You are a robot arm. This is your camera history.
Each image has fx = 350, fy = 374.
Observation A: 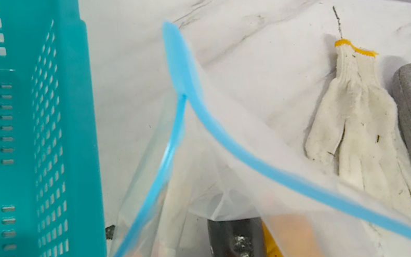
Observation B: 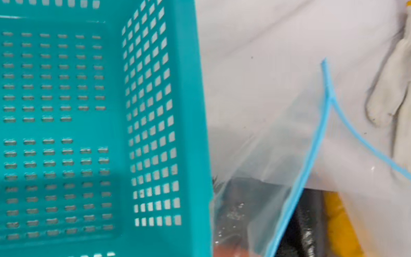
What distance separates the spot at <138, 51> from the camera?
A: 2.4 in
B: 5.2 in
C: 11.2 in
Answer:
C
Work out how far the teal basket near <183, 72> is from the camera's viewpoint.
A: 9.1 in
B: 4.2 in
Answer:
A
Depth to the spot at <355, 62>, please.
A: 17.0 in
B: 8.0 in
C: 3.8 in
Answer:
A
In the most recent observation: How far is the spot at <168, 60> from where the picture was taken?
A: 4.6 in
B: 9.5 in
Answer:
B
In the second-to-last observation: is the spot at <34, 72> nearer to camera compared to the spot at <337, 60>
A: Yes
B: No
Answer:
A
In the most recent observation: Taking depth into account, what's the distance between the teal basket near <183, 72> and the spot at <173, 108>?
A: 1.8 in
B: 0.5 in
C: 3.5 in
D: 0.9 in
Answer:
D
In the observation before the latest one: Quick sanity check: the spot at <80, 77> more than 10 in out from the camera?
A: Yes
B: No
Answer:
B
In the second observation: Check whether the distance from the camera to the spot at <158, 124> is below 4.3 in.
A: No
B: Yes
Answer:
A
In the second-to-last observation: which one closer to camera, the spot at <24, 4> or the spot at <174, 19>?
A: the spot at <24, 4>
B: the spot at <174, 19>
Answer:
A
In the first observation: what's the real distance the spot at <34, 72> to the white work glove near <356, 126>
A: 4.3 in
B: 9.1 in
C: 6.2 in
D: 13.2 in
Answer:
D
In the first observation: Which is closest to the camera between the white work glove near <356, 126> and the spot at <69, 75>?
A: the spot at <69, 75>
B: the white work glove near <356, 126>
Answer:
A
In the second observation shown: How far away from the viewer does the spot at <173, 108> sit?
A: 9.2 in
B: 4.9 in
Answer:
A
